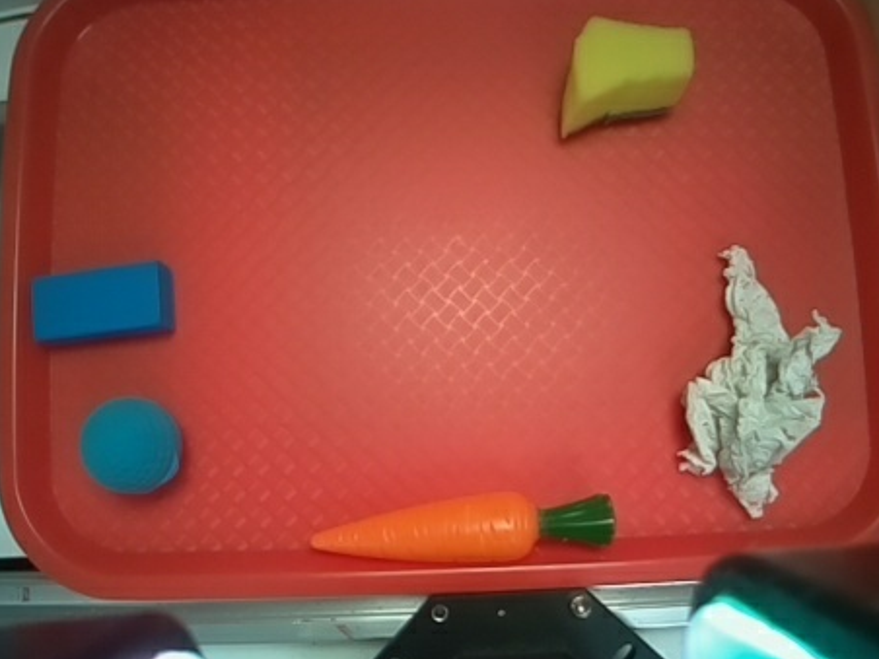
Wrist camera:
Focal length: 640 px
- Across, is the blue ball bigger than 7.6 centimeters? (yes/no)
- No
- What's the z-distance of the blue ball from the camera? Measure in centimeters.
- The depth is 26.3 centimeters.
